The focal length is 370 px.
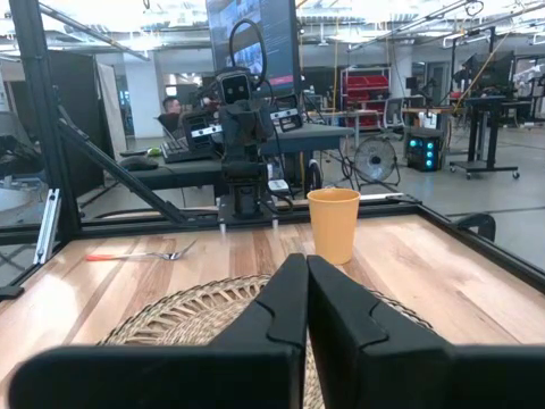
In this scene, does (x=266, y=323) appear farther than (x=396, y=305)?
No

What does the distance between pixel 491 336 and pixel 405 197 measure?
49.8 cm

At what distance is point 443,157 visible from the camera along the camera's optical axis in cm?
498.7

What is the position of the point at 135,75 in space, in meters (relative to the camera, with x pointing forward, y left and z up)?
(4.568, 1.695, 1.595)

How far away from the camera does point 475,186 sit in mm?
4168

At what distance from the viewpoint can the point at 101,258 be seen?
2.098 feet

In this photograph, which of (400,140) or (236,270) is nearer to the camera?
(236,270)

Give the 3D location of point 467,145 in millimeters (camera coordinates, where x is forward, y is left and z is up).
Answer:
(5250, -2753, 827)

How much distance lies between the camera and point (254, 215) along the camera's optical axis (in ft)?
2.522

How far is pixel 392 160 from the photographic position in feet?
15.460

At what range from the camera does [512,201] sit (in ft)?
11.782

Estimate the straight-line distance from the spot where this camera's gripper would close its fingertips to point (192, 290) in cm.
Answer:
43.9

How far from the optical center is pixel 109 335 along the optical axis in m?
0.420

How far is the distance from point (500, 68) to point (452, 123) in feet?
3.337

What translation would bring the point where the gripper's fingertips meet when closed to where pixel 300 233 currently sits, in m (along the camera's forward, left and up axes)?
(0.606, -0.044, -0.036)

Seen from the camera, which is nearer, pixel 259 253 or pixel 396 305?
pixel 396 305

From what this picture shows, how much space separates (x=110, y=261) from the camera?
0.630 metres

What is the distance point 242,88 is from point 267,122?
7.5cm

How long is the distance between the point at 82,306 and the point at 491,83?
4.905 metres

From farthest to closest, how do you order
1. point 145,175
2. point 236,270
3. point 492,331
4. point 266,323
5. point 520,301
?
1. point 145,175
2. point 236,270
3. point 520,301
4. point 492,331
5. point 266,323

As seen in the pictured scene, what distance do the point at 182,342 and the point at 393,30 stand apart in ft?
18.544

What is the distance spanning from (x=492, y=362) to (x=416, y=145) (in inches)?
212.72

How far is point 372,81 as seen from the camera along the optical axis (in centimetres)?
512.2

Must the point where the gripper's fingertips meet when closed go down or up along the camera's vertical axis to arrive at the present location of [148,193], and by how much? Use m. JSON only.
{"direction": "up", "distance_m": 0.040}

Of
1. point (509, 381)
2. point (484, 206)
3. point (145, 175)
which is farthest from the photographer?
point (484, 206)

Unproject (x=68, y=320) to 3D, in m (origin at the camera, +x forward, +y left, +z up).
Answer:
(0.454, 0.253, -0.144)

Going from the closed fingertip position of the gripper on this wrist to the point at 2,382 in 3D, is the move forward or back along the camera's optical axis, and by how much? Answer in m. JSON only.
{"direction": "forward", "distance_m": 0.241}
